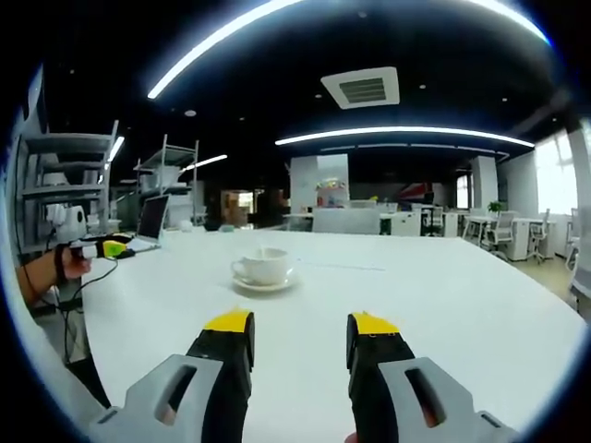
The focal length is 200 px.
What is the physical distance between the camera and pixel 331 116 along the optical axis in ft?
10.432

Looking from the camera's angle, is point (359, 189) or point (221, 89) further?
point (359, 189)

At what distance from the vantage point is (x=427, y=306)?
10.27 inches

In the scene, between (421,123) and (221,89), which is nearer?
(221,89)

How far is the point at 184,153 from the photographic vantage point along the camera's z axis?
2.450m

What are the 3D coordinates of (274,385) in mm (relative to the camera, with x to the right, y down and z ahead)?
(-25, 158, 140)

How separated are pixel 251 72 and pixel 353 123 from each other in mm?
2240

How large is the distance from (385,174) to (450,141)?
213.4 cm

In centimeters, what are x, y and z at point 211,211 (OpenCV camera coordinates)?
(-254.4, -33.1, 522.6)

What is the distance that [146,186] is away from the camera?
259.9 cm

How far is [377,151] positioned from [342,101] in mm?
3012

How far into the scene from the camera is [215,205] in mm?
5249

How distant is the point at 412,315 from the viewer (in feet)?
0.810

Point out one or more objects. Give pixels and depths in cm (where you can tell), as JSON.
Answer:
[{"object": "laptop", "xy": [151, 218], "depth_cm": 79.1}, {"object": "cup", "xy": [263, 266], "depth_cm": 35.9}, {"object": "table", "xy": [462, 305]}]

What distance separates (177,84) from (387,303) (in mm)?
3122

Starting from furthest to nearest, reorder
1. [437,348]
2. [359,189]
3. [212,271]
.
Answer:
[359,189]
[212,271]
[437,348]

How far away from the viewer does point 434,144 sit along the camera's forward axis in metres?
3.958

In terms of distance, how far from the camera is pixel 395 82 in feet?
5.607
